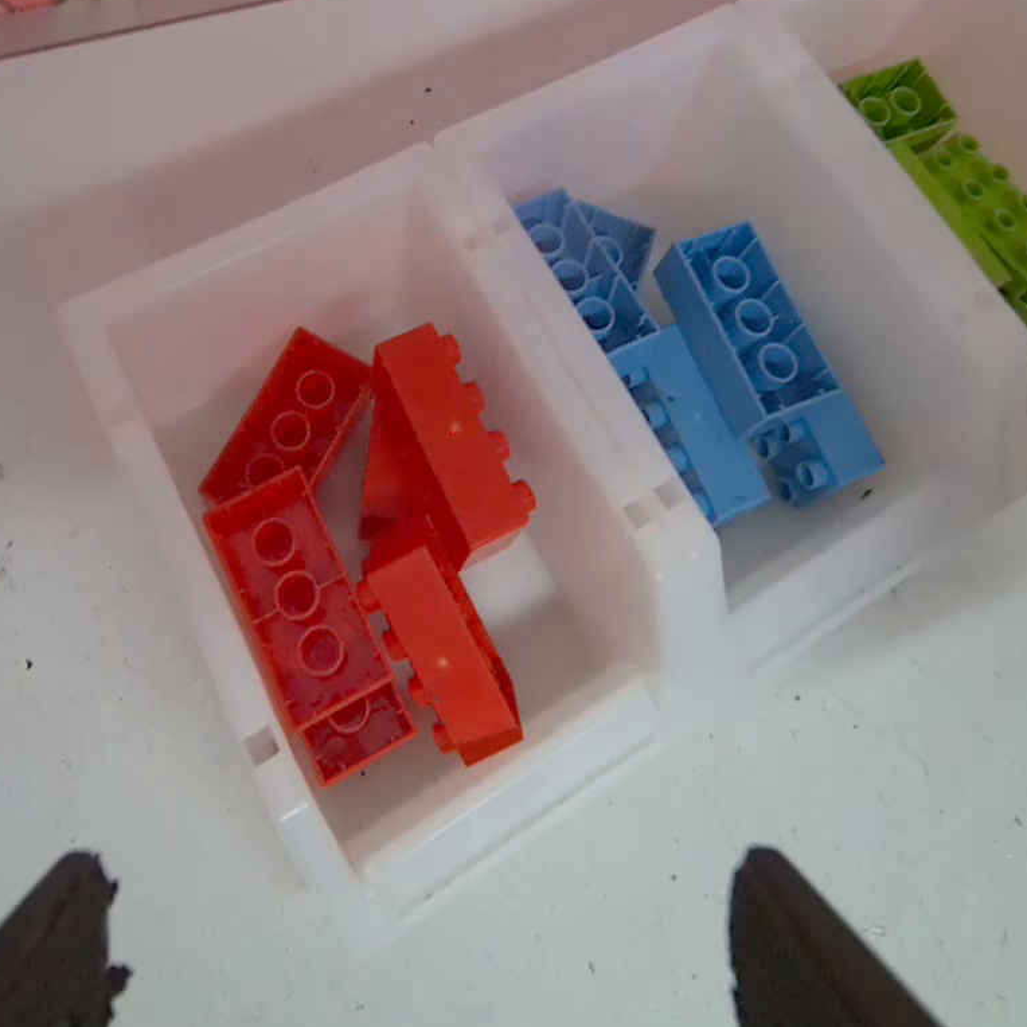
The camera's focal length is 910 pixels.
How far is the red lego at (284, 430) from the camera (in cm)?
30.0
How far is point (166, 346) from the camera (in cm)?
27.7
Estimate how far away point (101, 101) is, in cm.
37.1
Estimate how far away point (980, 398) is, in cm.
27.8
